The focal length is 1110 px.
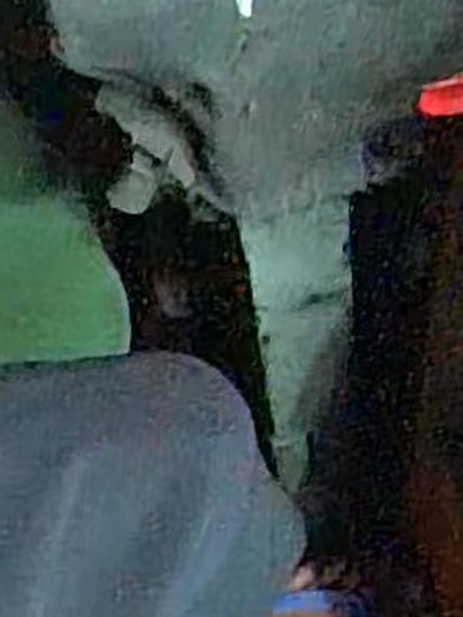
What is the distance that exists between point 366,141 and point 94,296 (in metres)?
0.228

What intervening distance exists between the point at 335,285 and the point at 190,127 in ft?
0.512

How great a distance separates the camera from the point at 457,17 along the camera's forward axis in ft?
1.713

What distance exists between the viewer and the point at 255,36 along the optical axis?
0.505 m

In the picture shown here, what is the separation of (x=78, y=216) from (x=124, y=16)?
25.4 cm

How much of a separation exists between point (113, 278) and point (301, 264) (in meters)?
0.133

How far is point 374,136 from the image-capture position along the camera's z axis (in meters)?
0.555

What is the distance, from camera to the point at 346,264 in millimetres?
643

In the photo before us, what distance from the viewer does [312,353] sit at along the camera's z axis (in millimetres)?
708

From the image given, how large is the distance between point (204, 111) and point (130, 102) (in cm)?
3.9

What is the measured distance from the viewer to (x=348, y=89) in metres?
0.528

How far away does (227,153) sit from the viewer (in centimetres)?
55.3

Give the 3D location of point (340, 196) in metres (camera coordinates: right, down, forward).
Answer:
(0.058, -0.059, 0.591)

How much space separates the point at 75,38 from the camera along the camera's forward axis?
1.628 ft

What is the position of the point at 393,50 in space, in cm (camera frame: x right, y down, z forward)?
(7.5, -11.9, 52.3)

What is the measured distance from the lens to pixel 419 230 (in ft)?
2.041

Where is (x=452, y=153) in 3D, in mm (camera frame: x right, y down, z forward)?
(113, -79, 571)
